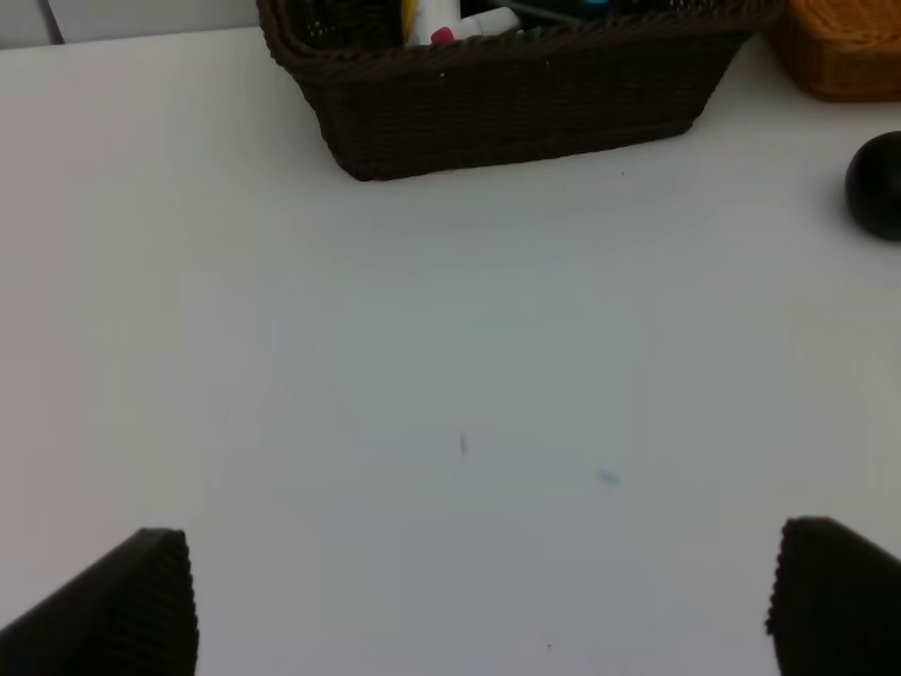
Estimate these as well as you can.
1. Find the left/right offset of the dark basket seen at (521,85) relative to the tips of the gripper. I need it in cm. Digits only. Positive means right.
3.5
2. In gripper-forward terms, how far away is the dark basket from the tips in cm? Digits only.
41.1
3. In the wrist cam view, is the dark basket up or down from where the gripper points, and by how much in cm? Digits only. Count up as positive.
1.9
